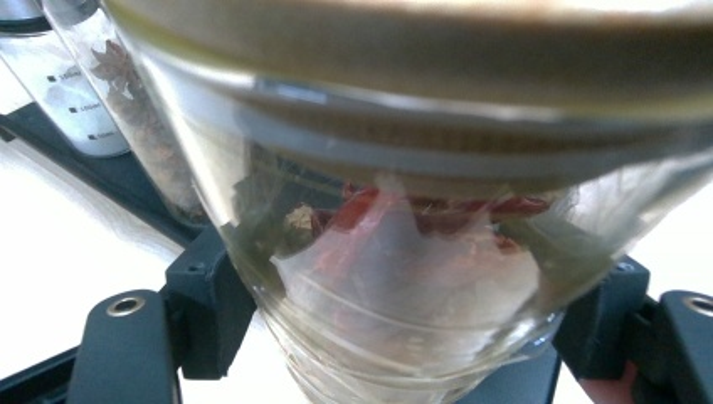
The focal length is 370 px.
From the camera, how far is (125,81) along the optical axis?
0.543ft

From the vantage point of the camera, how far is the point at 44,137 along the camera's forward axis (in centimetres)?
25.7

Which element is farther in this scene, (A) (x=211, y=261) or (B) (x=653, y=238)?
(B) (x=653, y=238)

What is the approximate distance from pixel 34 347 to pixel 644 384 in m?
0.248

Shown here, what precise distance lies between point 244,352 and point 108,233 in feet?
0.394

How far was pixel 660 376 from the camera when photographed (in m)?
0.064

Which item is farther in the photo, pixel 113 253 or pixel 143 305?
pixel 113 253

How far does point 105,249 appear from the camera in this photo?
21.8 cm

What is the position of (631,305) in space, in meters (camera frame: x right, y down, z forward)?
(0.054, 0.020, 0.071)

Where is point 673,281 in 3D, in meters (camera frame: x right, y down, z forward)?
(0.192, 0.049, 0.219)

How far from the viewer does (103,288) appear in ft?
0.667

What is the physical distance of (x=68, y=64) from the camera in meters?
0.199

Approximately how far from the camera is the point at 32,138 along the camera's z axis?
0.255 meters

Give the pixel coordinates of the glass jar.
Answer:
(404,253)

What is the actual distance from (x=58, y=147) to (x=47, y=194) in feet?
0.113

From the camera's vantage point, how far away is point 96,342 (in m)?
0.055

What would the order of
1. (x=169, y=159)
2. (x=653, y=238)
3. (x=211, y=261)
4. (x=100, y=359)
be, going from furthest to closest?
(x=653, y=238)
(x=169, y=159)
(x=211, y=261)
(x=100, y=359)

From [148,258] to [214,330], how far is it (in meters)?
0.174
